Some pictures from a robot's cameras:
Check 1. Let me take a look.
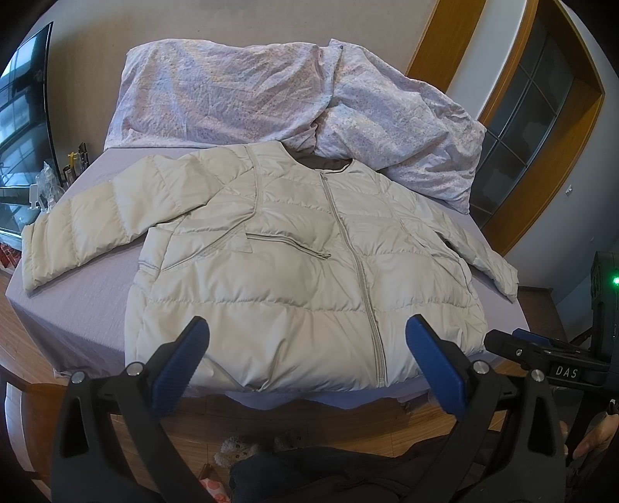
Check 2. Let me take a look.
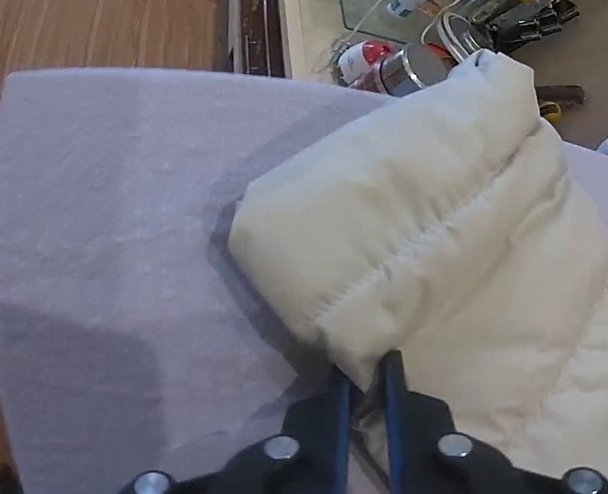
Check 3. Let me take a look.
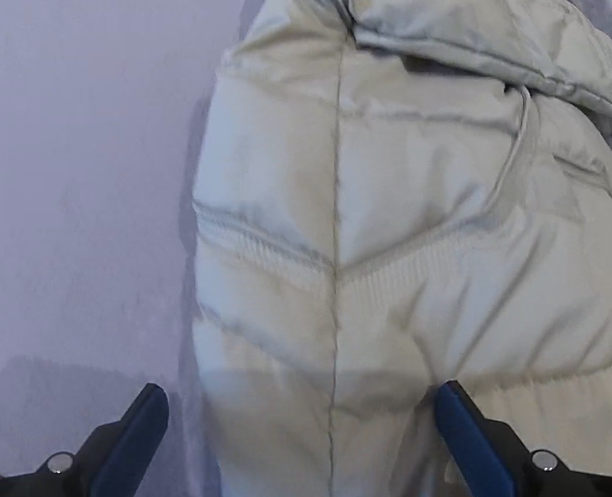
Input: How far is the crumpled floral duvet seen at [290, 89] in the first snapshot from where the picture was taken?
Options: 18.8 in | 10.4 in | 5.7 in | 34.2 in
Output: 18.8 in
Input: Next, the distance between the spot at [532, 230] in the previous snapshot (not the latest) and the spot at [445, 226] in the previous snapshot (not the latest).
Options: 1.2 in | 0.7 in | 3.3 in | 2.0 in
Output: 2.0 in
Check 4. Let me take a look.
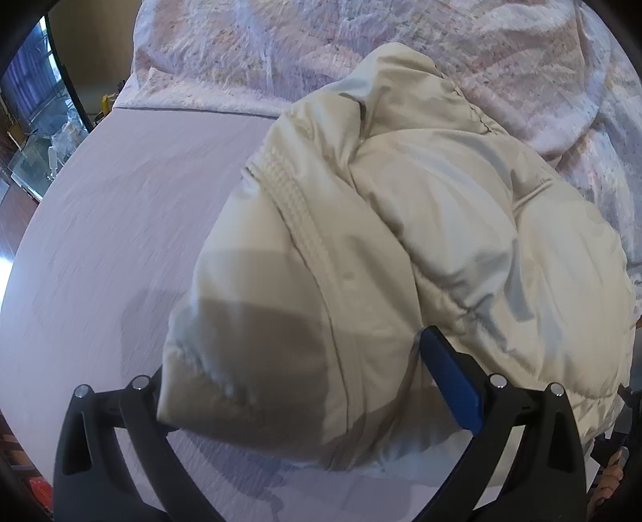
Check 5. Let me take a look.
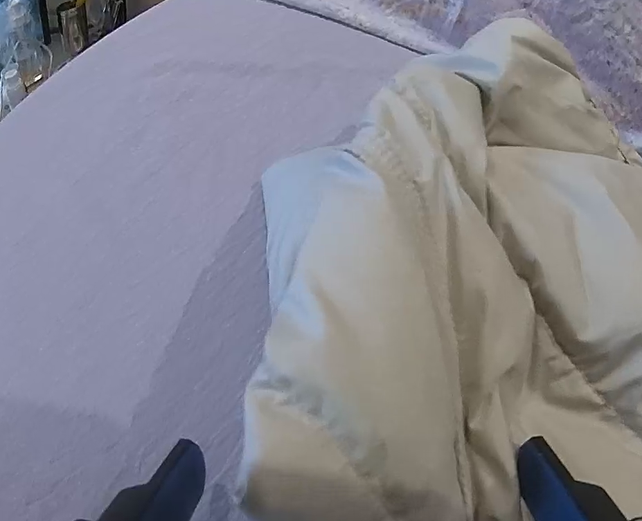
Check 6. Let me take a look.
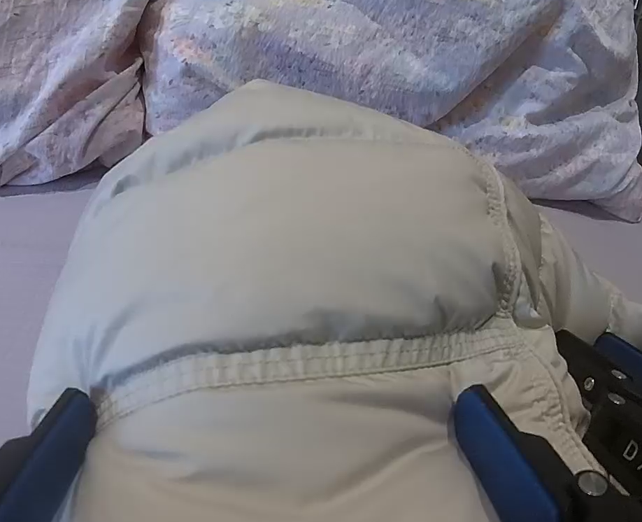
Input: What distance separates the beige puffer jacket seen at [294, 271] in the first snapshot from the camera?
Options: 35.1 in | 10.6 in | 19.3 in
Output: 10.6 in
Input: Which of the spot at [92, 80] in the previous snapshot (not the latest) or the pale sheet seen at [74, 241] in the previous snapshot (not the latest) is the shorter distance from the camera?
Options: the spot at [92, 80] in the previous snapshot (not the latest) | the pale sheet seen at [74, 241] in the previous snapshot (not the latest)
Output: the pale sheet seen at [74, 241] in the previous snapshot (not the latest)
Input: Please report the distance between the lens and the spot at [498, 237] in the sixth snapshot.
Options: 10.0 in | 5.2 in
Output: 5.2 in
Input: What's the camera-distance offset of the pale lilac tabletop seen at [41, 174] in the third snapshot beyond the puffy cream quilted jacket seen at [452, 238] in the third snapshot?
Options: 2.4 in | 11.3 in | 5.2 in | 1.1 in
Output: 1.1 in
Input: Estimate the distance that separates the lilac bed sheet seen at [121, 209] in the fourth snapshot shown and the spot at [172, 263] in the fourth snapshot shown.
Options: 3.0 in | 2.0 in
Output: 3.0 in
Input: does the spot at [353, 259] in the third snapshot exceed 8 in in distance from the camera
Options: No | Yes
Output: No
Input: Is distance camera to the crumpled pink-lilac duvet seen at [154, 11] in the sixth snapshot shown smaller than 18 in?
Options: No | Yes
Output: Yes
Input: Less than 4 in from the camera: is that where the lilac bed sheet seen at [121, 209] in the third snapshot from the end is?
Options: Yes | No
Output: No
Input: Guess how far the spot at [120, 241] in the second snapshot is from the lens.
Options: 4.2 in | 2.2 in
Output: 4.2 in
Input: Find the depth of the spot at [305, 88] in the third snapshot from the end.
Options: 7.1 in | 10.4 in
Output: 7.1 in
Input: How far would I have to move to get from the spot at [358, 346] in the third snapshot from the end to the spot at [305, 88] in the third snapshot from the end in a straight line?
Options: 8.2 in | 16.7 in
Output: 8.2 in
